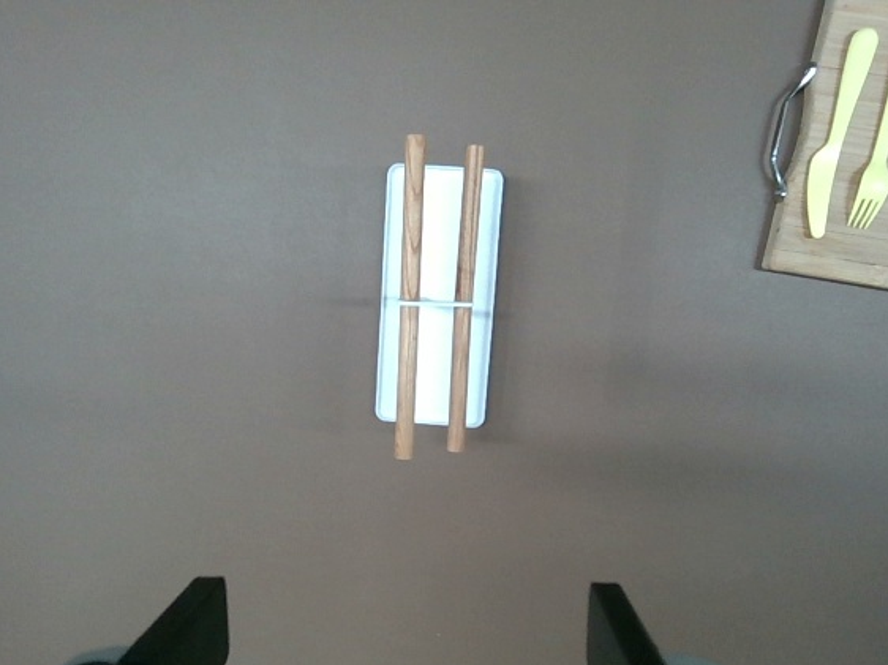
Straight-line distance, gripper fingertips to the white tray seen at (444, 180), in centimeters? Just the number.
43.8
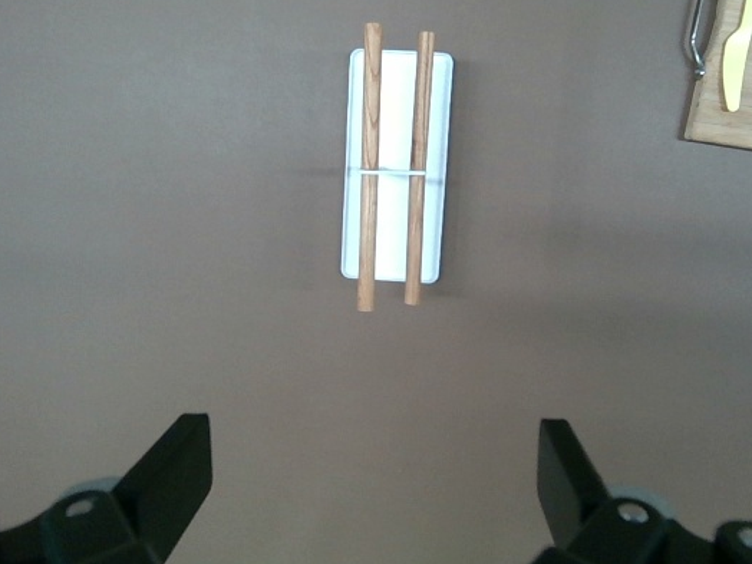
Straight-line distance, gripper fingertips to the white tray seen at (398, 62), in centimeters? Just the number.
44.7
